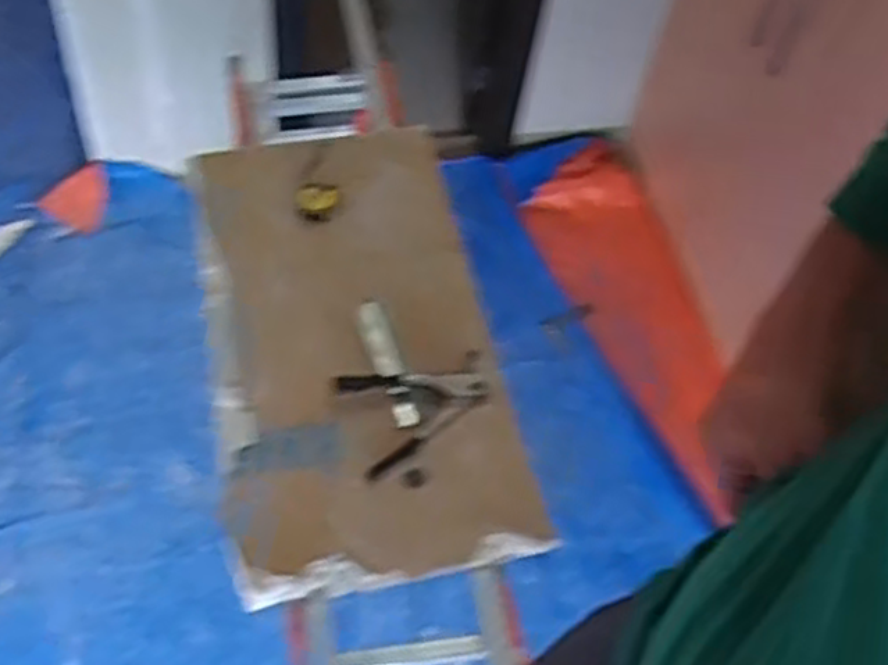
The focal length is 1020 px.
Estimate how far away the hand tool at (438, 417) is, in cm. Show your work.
Opposite edges: (333, 391), (489, 391)
True span across the view ≈ 24.2 cm
Span in pixels = 489 − 333 = 156 px
Depth = focal length × true span ÷ span in pixels = 1020 × 24.2 ÷ 156 = 158.2 cm
